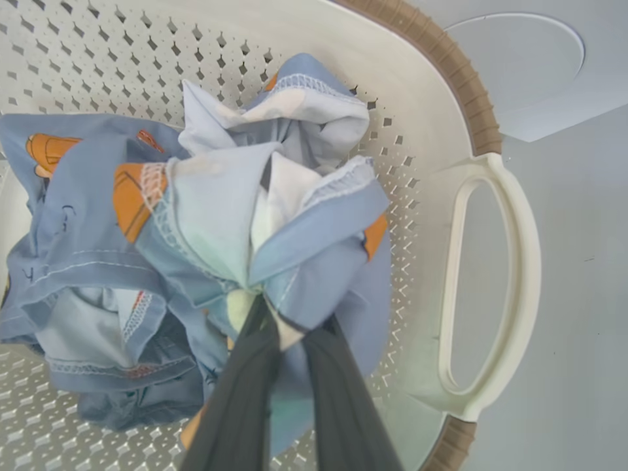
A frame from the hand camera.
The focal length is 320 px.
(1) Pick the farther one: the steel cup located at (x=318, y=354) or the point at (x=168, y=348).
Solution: Steel cup not found
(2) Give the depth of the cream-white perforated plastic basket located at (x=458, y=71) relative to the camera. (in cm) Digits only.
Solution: 12.5
